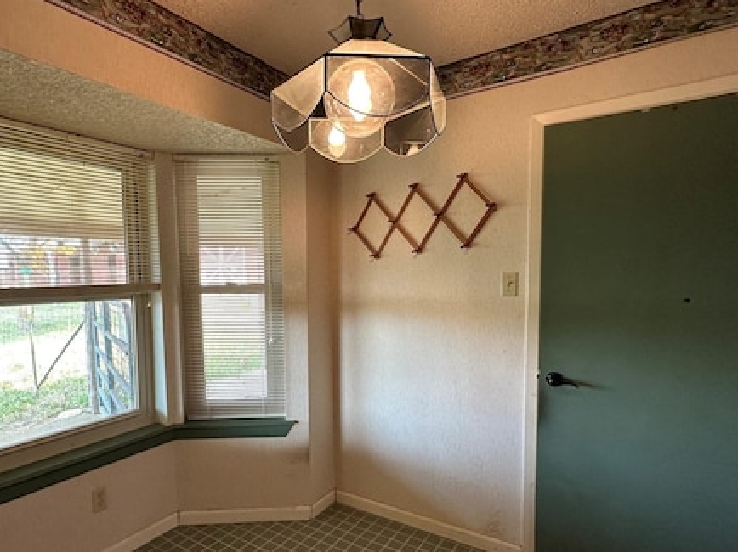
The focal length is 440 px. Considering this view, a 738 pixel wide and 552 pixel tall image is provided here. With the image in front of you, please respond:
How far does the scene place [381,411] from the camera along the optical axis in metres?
2.36

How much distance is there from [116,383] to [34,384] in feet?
1.24

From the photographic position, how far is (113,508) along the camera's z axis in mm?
1829

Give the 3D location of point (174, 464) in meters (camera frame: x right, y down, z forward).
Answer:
(-1.04, 1.00, 2.13)

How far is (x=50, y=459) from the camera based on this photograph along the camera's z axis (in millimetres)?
1670

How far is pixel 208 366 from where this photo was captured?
2.25 m

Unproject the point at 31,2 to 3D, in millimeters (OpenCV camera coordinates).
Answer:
(-957, -768, 1186)

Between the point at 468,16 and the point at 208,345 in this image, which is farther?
the point at 208,345

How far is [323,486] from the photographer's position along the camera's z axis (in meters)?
2.41

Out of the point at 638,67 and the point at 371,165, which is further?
the point at 371,165

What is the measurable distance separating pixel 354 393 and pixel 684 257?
157cm

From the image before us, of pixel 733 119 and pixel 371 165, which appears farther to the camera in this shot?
pixel 371 165

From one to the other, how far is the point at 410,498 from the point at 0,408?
6.45ft

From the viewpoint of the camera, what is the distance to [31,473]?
1.54m

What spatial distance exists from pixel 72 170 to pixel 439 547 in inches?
96.9

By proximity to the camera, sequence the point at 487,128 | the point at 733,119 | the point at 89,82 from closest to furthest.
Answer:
the point at 89,82
the point at 733,119
the point at 487,128

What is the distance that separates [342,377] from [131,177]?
152cm

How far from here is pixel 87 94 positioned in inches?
56.2

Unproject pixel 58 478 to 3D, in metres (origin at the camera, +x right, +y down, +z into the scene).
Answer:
(-1.31, 0.85, 1.62)

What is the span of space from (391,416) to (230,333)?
0.98 metres

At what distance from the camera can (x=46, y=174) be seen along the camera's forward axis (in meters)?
1.72

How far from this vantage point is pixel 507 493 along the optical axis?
2.06 meters

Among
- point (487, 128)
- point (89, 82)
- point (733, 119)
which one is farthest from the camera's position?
point (487, 128)
